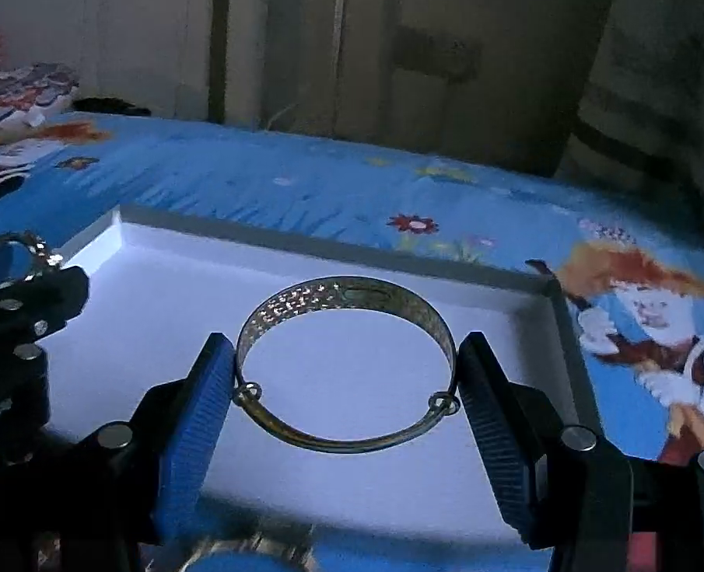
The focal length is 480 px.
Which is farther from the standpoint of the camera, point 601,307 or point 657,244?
point 657,244

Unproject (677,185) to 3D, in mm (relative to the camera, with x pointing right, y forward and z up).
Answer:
(464, 557, 128)

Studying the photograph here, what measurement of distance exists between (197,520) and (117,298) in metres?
0.151

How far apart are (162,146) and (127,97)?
700mm

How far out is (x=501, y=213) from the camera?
0.420 meters

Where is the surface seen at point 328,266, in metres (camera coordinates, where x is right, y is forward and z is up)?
(-0.014, 0.293, 0.012)

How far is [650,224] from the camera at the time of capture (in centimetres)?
44.4

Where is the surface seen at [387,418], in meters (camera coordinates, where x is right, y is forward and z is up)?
(0.016, 0.220, -0.063)

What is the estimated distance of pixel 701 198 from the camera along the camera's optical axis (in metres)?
0.469

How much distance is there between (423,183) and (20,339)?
0.393 m

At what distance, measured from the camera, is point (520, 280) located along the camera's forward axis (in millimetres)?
279

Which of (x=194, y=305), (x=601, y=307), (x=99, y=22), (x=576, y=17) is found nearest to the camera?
(x=194, y=305)

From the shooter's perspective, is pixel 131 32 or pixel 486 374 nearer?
pixel 486 374

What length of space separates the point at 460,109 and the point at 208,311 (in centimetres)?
79.1

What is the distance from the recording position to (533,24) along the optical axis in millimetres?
776

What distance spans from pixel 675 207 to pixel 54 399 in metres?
0.647

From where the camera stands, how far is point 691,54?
48.3cm

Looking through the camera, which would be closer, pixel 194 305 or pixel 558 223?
pixel 194 305

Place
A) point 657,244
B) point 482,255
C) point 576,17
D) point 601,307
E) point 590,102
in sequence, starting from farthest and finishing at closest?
point 576,17 → point 590,102 → point 657,244 → point 482,255 → point 601,307

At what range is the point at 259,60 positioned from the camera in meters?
0.895

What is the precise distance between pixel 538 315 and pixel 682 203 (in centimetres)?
42.3

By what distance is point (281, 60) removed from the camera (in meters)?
0.909

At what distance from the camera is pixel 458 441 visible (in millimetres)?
213
